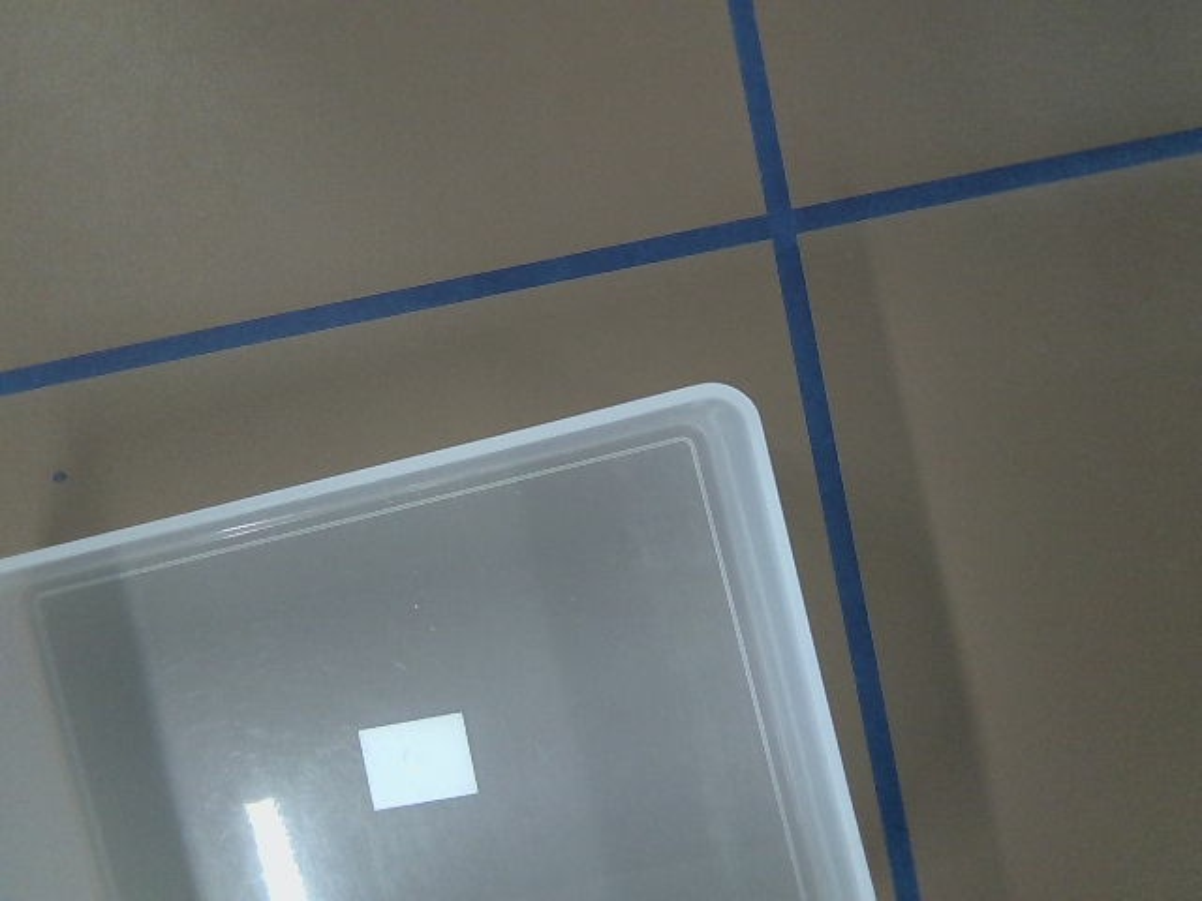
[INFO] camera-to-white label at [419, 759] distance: 15 in
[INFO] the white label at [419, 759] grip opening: 2 in
